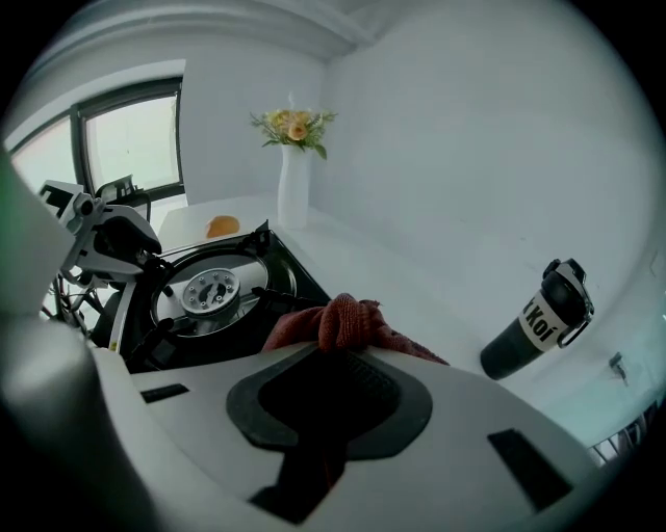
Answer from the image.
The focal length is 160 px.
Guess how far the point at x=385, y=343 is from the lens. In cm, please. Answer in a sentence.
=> The distance between the lens and the point at x=385, y=343 is 9.3 centimeters.
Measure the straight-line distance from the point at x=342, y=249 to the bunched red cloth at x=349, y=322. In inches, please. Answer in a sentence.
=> From the point at x=342, y=249 to the bunched red cloth at x=349, y=322 it is 13.0 inches.
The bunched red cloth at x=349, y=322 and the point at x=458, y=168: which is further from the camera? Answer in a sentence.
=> Of the bunched red cloth at x=349, y=322 and the point at x=458, y=168, the one sitting further away is the point at x=458, y=168.
